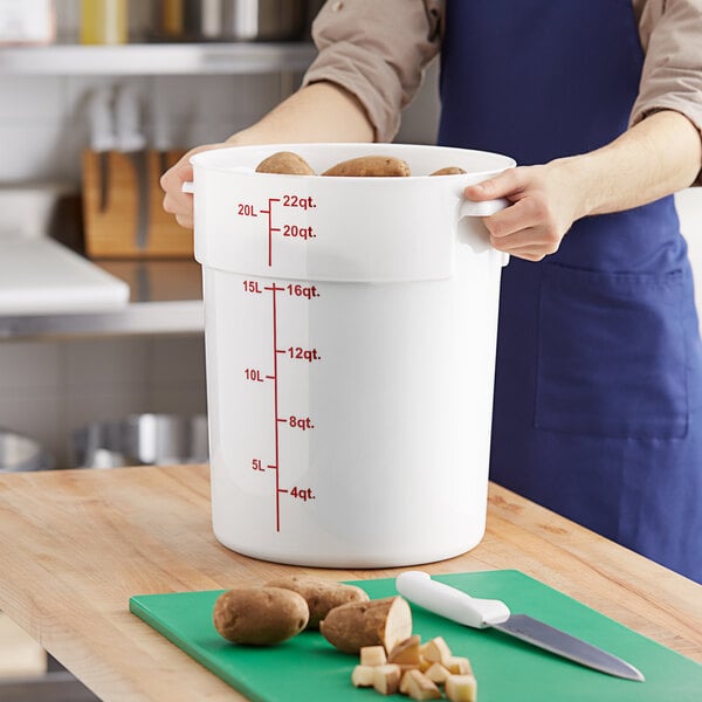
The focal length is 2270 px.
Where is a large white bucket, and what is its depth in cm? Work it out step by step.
Location: (346, 355)
Opposite edges: (339, 144), (357, 565)
Apparent span = √((357 - 339)² + (565 - 144)²) = 421 px
Actual span ≈ 37.0 cm
Depth = focal length × actual span / apparent span = 2270 × 37.0 / 421 = 199.5 cm
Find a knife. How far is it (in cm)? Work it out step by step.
Location: (508, 623)
Opposite edges: (396, 580), (644, 679)
Apparent span = √((644 - 396)² + (679 - 580)²) = 267 px
Actual span ≈ 21.9 cm
Depth = focal length × actual span / apparent span = 2270 × 21.9 / 267 = 186.2 cm
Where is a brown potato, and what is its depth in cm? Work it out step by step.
Location: (319, 594)
Opposite edges: (266, 584), (366, 600)
Apparent span = √((366 - 266)² + (600 - 584)²) = 101 px
Actual span ≈ 8.4 cm
Depth = focal length × actual span / apparent span = 2270 × 8.4 / 101 = 188.8 cm
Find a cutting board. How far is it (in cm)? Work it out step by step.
Location: (486, 649)
Opposite edges: (130, 607), (701, 668)
Apparent span = √((701 - 130)² + (668 - 607)²) = 574 px
Actual span ≈ 45.8 cm
Depth = focal length × actual span / apparent span = 2270 × 45.8 / 574 = 181.1 cm
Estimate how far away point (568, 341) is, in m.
2.697
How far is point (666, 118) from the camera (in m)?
2.301
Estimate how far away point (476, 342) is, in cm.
202.1
